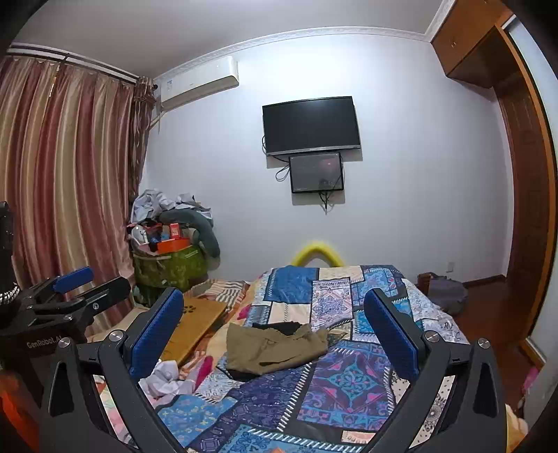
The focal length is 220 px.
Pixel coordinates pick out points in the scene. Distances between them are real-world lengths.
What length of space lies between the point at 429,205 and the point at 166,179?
2469 mm

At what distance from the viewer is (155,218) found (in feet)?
5.943

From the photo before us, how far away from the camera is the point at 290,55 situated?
146.0 cm

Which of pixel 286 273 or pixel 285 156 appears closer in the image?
pixel 286 273

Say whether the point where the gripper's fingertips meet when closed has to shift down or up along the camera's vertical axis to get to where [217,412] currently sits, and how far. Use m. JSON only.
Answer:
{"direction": "down", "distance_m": 0.320}

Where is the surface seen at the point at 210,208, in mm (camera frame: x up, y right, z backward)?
(203, -560, -1899)

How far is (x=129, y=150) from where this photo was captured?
5.610 feet

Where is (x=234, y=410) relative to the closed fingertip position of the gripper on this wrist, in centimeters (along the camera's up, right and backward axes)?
(-31.1, -7.5, -17.7)

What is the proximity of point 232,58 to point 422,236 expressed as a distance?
7.508ft

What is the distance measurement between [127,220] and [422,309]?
2.234 m

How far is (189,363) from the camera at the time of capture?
610mm

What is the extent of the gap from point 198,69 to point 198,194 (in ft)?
4.145

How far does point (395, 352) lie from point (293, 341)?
22.16 inches

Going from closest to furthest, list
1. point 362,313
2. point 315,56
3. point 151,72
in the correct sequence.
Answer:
1. point 362,313
2. point 315,56
3. point 151,72

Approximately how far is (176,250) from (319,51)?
2.111 m

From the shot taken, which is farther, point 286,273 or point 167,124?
point 167,124

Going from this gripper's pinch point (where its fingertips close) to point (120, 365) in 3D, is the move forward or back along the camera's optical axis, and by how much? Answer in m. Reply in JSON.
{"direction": "back", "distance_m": 0.077}

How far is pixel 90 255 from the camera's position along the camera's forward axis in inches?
48.11

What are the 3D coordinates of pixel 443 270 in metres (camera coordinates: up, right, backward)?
(-0.351, 1.531, -1.467)

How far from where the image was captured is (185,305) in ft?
3.127

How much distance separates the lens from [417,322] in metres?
0.549

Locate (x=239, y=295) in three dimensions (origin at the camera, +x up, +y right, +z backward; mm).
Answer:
(-353, -182, -1137)

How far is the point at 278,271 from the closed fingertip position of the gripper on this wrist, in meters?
0.929

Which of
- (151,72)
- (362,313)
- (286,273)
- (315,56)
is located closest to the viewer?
(362,313)

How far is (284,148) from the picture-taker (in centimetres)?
157.1

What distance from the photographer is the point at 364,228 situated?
1.600 metres
